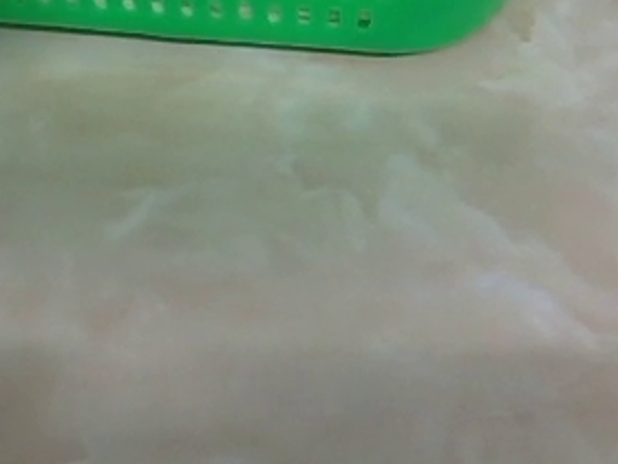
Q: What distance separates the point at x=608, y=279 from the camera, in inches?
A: 7.5 inches
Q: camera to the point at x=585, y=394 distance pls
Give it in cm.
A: 17.3 centimeters
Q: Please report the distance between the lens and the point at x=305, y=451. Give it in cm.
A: 16.4 centimeters
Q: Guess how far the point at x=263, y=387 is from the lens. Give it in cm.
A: 17.2 centimeters
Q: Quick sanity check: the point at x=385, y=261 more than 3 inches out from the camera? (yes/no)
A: Yes
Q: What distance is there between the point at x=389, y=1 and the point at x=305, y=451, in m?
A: 0.105 meters
